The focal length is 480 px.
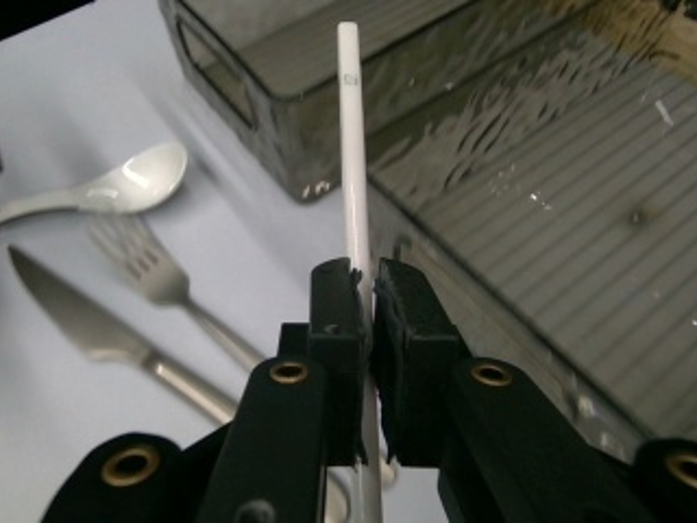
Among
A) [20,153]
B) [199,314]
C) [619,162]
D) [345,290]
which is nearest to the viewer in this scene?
[345,290]

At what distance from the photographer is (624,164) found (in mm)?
270

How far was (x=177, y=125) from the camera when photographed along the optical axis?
11.93 inches

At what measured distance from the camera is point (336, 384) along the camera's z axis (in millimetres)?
75

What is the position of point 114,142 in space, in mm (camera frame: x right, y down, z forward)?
(-152, -77, 297)

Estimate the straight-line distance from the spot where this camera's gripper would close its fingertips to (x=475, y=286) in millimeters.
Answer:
58

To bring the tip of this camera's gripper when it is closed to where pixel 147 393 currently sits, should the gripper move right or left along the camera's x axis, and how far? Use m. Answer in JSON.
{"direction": "left", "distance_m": 0.094}

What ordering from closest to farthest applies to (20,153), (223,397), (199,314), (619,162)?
1. (223,397)
2. (199,314)
3. (619,162)
4. (20,153)

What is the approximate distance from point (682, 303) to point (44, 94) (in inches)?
16.12

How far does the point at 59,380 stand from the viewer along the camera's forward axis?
21.7cm

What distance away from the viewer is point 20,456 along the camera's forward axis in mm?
200

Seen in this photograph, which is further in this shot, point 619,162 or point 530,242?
point 619,162

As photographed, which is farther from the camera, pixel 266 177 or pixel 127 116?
pixel 127 116

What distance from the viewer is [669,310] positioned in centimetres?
22.6

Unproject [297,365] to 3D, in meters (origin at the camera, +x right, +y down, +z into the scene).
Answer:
(-0.008, 0.016, 0.071)

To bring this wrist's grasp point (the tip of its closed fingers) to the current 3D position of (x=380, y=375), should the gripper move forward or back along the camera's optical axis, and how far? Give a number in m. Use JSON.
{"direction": "back", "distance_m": 0.024}

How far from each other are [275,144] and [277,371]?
0.182 meters

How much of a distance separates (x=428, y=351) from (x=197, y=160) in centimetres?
24.9

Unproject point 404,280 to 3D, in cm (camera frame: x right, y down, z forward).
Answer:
(1.1, 0.4, 9.3)

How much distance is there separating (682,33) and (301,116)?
25.6cm

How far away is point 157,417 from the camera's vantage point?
207 mm

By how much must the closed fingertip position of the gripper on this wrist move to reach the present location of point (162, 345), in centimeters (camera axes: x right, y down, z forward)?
(-9.2, 3.4, 11.2)

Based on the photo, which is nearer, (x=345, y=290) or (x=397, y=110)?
(x=345, y=290)

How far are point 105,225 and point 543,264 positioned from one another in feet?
0.780

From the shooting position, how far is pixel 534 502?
0.162 ft

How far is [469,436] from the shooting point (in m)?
0.063

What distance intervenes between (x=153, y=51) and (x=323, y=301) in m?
0.340
